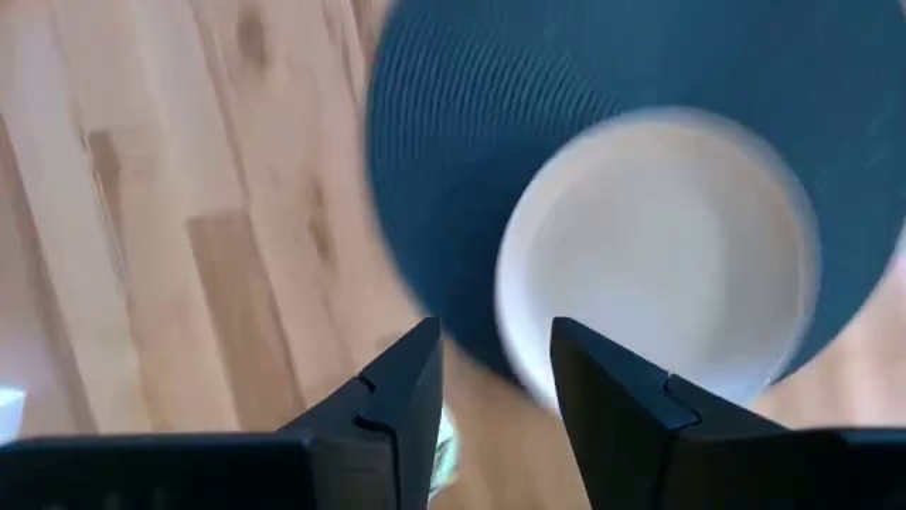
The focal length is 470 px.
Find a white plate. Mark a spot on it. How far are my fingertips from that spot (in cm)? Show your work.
Where the fingertips would meet: at (506, 336), depth ≈ 10.9 cm
White plate: at (658, 248), depth ≈ 30.1 cm
Ahead = object depth - fingertip depth = 30.1 - 10.9 = 19.2 cm
Right of the fingertips ≈ 11.8 cm
Down from the fingertips ≈ -2.4 cm
Distance = √(ahead² + right² + down²) = √(19.2² + 11.8² + (-2.4)²) = 22.7 cm
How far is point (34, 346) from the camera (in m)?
0.291
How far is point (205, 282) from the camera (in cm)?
29.4
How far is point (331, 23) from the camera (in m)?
0.287
